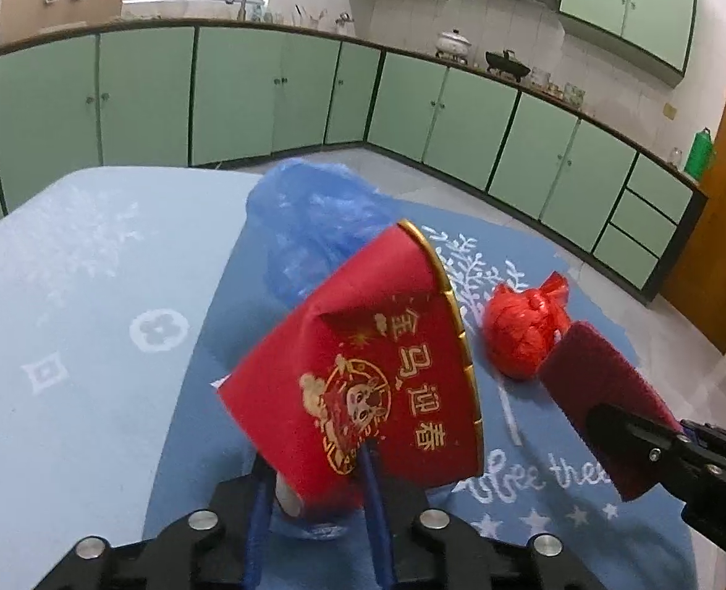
> What is the distance between the camera and the surface at (277, 131)? Roughly is fine.
1.8 m
> How far away from the viewer does the surface at (477, 44) sit? Roughly is fine.
2.1 m
> Estimate how far the surface at (277, 131) lies from the surface at (52, 364) in the physical scene. Roughly is fine.
1.9 m
